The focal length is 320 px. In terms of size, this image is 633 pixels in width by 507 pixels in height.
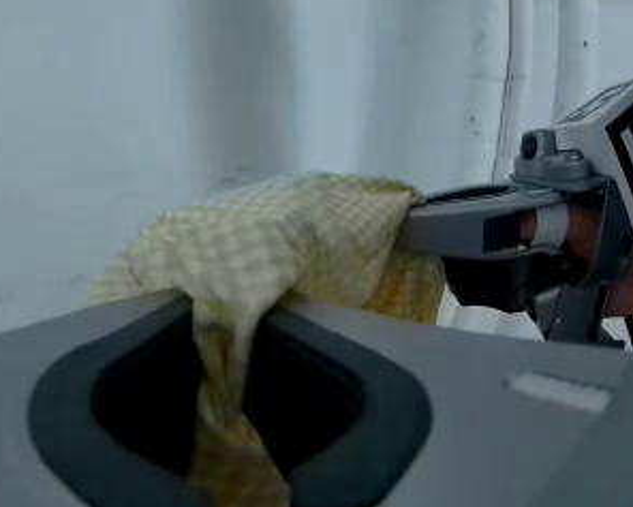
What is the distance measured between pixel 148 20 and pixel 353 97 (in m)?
0.624

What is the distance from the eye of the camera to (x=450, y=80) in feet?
2.692

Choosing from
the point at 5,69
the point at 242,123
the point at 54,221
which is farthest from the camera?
the point at 242,123

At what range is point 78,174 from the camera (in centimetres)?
22.7

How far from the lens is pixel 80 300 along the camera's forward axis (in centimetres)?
28.4

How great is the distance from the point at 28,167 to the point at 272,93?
0.363 m

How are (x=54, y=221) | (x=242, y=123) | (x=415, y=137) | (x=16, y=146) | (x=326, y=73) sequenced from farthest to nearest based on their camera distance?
(x=415, y=137) → (x=326, y=73) → (x=242, y=123) → (x=54, y=221) → (x=16, y=146)

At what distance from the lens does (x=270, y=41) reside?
0.397m

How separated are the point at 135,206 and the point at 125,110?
0.105 meters

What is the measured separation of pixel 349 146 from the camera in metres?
0.838

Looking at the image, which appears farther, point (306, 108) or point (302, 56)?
point (306, 108)

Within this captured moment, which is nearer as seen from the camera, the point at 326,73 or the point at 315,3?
the point at 315,3

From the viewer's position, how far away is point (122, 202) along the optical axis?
11.22 inches

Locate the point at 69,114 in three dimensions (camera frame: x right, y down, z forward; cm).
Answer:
(-20.1, -10.3, 19.5)

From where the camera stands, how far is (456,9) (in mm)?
739

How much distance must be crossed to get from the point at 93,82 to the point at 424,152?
87.9 cm

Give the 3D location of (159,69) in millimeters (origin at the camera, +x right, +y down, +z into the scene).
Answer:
(-151, -177, 256)

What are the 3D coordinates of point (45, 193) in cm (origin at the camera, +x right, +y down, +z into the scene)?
(-22.1, -3.4, 20.7)

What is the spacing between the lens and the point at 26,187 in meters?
0.189

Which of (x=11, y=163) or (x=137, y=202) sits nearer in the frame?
(x=11, y=163)

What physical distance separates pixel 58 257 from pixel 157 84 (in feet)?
0.654

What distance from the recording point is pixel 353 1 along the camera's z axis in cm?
61.5

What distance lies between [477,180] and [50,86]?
2.469 ft
